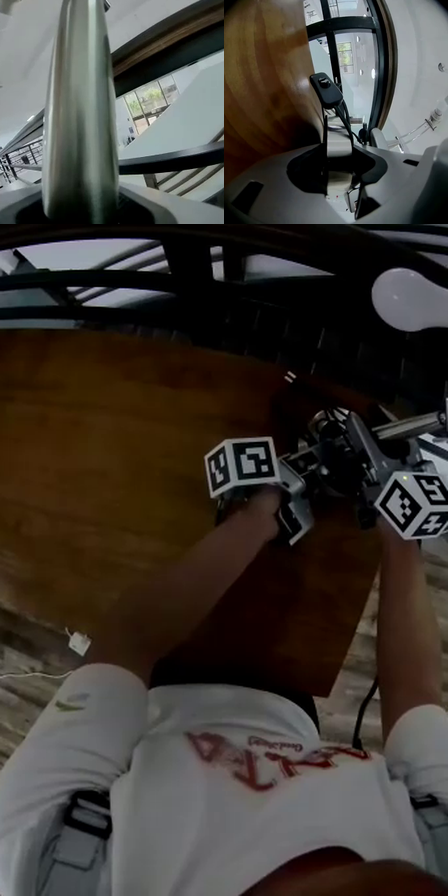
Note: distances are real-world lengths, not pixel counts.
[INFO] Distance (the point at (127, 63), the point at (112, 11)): 3.8 m.
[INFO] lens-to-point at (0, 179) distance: 0.9 m.
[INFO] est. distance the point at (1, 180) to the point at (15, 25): 3.1 m.
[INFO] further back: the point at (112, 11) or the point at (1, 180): The point at (112, 11).
